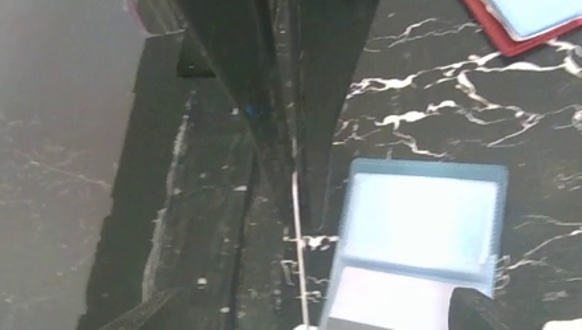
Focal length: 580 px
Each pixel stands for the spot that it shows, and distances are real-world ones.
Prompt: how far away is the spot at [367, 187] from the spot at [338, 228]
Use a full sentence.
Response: Between the spot at [338, 228] and the spot at [367, 187], the distance is 3.6 cm.

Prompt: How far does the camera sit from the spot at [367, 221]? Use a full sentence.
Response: The camera's distance to the spot at [367, 221] comes out to 37.7 cm.

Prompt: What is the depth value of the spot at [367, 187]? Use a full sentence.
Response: The spot at [367, 187] sits 38.5 cm from the camera.

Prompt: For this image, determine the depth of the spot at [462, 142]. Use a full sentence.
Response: The depth of the spot at [462, 142] is 40.0 cm.

